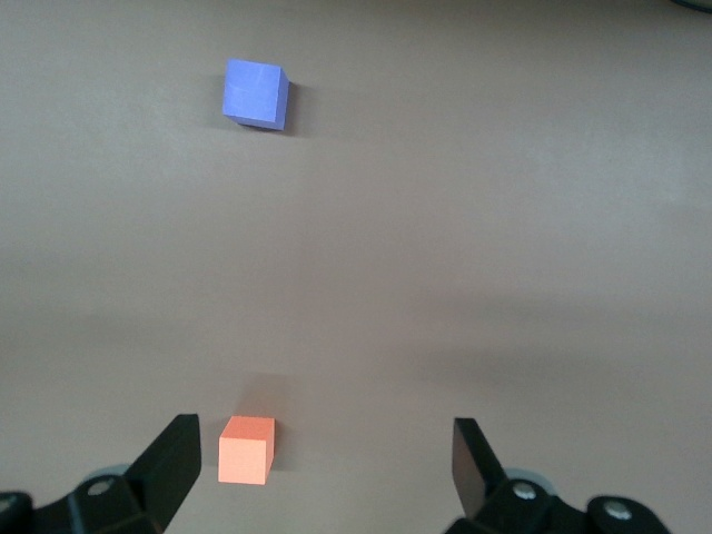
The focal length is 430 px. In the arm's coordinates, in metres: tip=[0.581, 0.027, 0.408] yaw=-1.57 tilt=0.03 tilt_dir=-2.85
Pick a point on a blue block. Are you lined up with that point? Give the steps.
Blue block: at (256, 86)
Where the gripper would land: (345, 270)
Offset right in the picture ≈ -0.093 m
Offset up in the picture ≈ 0.215 m
Picture right, in the arm's axes = (cos(yaw), sin(yaw)) = (cos(-1.57), sin(-1.57)) = (0.001, -1.000)
Picture up, in the arm's axes = (-sin(yaw), cos(yaw)) = (1.000, 0.001)
Move = offset right · picture right + offset up · picture up = -0.093 · (0.001, -1.000) + 0.215 · (1.000, 0.001) = (0.215, 0.093) m
Goal = tip + move = (0.581, 0.027) + (0.215, 0.093) = (0.796, 0.120) m
Length of the move = √(0.215² + 0.093²) = 0.234 m
Lined up (within 0.02 m)? 0.234 ≥ 0.02, so no
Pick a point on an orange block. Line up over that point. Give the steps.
Orange block: at (246, 455)
Where the gripper would land: (345, 270)
Offset right in the picture ≈ -0.129 m
Offset up in the picture ≈ -0.229 m
Picture right, in the arm's axes = (cos(yaw), sin(yaw)) = (cos(-1.57), sin(-1.57)) = (0.001, -1.000)
Picture up, in the arm's axes = (-sin(yaw), cos(yaw)) = (1.000, 0.001)
Move = offset right · picture right + offset up · picture up = -0.129 · (0.001, -1.000) + (-0.229) · (1.000, 0.001) = (-0.229, 0.129) m
Goal = tip + move = (0.581, 0.027) + (-0.229, 0.129) = (0.352, 0.156) m
Length of the move = √((-0.229)² + 0.129²) = 0.263 m
Lined up to begin with (within 0.02 m)? 0.263 ≥ 0.02, so no
